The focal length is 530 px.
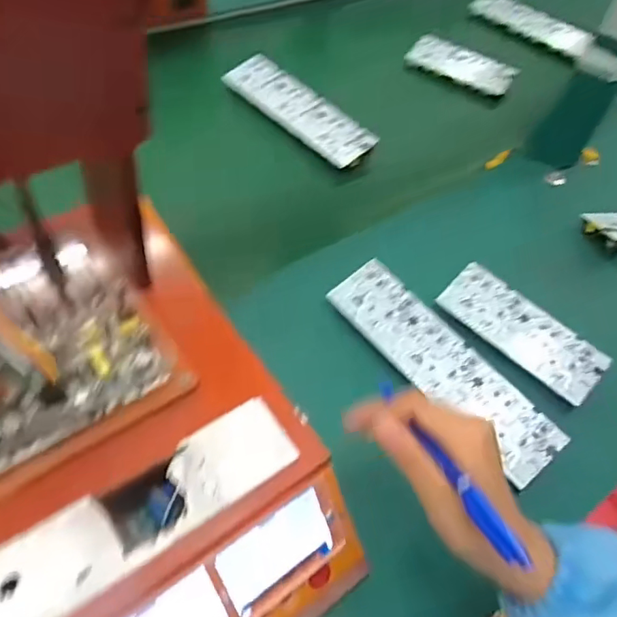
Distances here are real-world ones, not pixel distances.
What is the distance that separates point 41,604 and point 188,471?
0.102 metres

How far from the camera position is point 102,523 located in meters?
0.307

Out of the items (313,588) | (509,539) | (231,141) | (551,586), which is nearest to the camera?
(509,539)

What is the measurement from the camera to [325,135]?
0.679 metres

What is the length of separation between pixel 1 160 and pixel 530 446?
1.395 ft

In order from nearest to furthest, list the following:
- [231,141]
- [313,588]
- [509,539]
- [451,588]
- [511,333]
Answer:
[509,539], [313,588], [451,588], [511,333], [231,141]

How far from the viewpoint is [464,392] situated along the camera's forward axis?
1.528ft

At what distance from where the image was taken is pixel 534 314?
522 mm

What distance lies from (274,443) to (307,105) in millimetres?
503

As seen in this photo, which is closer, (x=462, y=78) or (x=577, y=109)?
(x=577, y=109)

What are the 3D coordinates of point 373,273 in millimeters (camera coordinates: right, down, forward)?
(64, -35, 523)

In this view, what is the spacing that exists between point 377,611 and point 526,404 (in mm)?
210

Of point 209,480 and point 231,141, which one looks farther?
point 231,141

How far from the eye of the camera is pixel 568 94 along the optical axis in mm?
651

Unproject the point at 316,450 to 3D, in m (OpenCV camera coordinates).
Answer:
(0.005, 0.094, 0.350)

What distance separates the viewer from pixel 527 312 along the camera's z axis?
0.522 m

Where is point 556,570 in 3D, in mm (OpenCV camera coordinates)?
(149, 157, 319)

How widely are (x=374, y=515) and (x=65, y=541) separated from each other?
241 millimetres

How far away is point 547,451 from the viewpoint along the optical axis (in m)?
0.441

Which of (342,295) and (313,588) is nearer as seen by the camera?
(313,588)

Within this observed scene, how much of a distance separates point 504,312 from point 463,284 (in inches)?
1.91

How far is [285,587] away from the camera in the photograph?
0.341 m

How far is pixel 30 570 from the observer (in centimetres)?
28.8
